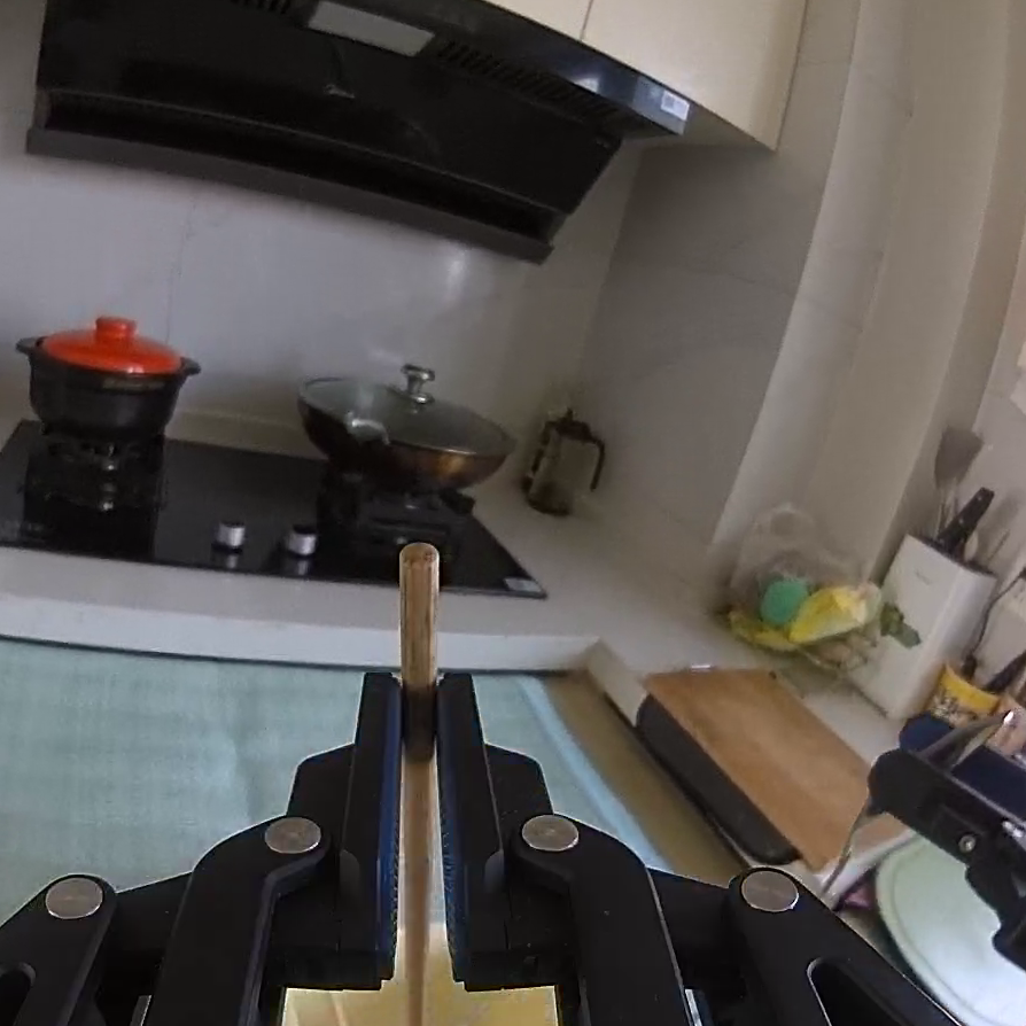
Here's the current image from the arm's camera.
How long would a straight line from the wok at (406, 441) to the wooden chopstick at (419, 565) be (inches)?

Approx. 29.4 in.

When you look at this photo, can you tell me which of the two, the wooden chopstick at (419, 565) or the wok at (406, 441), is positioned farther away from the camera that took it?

The wok.

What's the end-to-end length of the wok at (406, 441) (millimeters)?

Approx. 266 mm.

